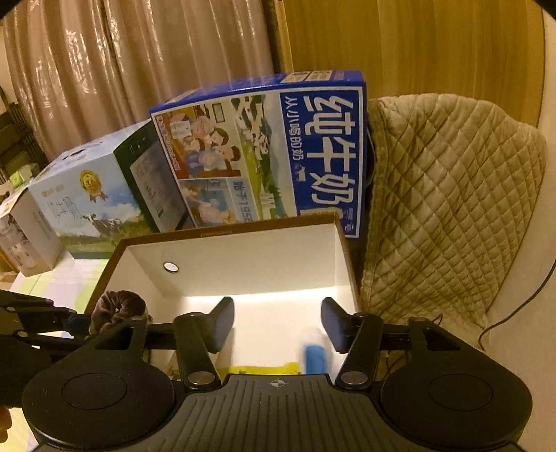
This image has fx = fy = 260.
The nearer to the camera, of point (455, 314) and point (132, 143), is point (132, 143).
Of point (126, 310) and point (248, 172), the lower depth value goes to point (126, 310).
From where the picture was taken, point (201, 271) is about 11.8 inches away.
